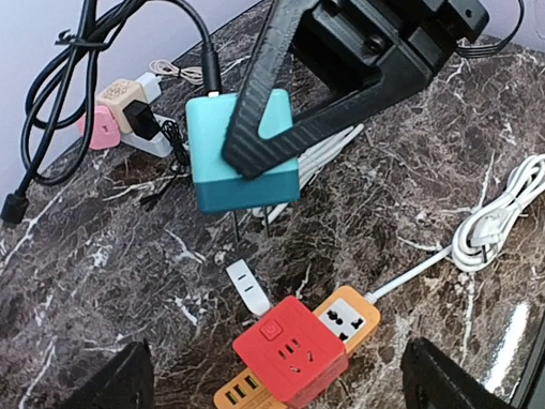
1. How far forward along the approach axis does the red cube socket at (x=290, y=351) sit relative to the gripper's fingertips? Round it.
The red cube socket at (x=290, y=351): 10 cm.
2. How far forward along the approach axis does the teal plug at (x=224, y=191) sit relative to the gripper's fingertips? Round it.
The teal plug at (x=224, y=191): 6 cm.
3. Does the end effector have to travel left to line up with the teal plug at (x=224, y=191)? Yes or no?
yes
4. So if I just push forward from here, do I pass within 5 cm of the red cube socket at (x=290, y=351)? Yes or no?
no
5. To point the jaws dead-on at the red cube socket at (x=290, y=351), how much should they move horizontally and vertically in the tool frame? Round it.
Go 1 cm right and 12 cm down.
